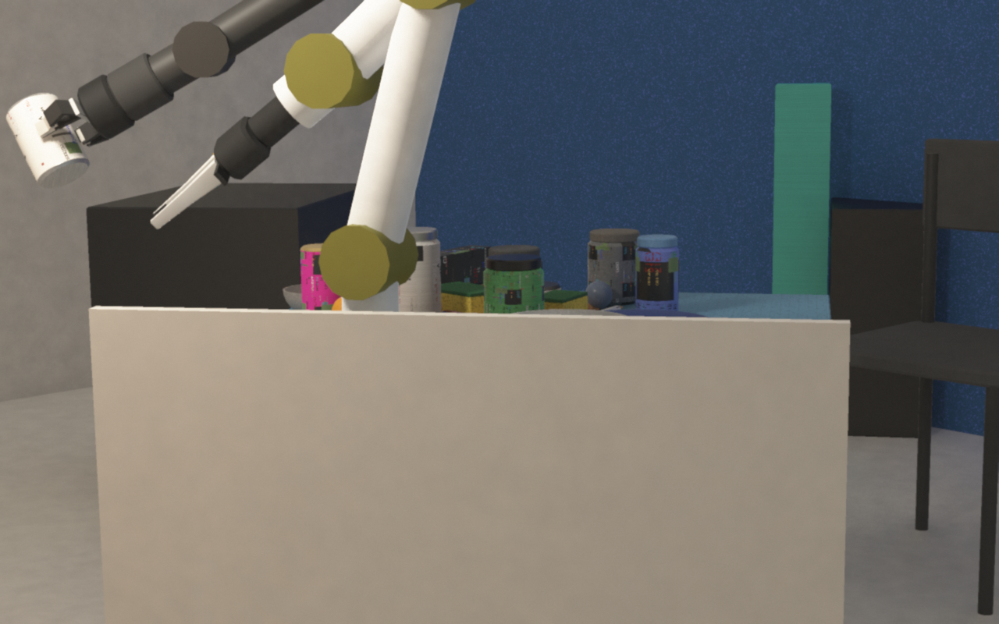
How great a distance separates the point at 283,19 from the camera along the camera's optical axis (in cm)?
215.4

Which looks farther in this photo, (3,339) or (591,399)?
(3,339)

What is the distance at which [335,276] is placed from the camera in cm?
196.2

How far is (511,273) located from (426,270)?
23.3 cm

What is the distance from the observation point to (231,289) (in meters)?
3.672

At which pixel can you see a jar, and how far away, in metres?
[614,262], 2.560 metres

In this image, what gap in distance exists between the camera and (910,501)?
379.2cm

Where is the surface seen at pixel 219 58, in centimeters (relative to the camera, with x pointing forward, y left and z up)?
(213.6, 36.6, 33.1)

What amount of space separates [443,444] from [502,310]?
386 millimetres

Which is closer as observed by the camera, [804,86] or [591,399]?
[591,399]

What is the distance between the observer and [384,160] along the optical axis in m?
1.935

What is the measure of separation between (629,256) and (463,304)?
28.7cm

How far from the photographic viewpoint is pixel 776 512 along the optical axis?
5.870ft

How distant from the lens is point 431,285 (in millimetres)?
2394

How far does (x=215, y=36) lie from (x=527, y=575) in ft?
2.692

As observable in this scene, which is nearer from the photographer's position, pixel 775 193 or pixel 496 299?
pixel 496 299

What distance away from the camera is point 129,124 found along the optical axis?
7.140 feet

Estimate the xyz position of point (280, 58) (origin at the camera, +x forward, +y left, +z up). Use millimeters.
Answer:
(5556, 744, 864)
